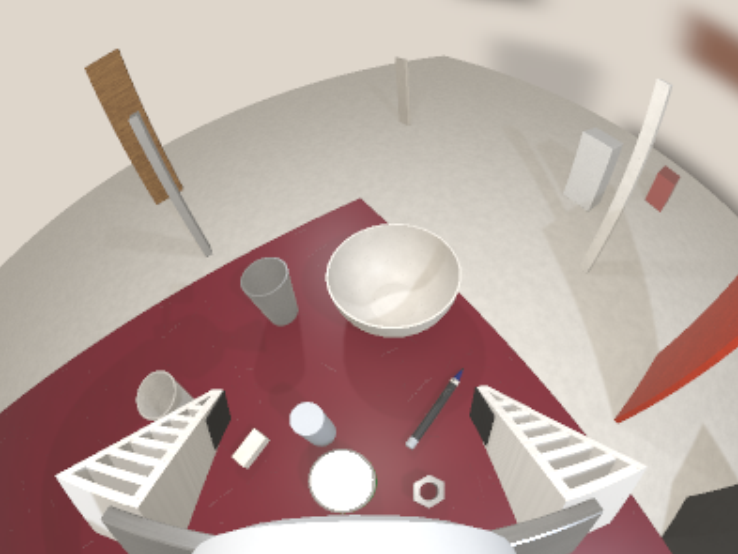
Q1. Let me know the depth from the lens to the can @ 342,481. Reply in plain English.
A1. Somewhere near 33.2 cm.

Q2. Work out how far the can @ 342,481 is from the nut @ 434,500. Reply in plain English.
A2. 11.7 cm or so.

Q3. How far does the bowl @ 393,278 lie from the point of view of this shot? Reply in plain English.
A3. About 55.9 cm from the camera.

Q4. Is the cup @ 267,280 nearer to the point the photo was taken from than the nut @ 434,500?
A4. no

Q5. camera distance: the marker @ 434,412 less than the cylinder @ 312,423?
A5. no

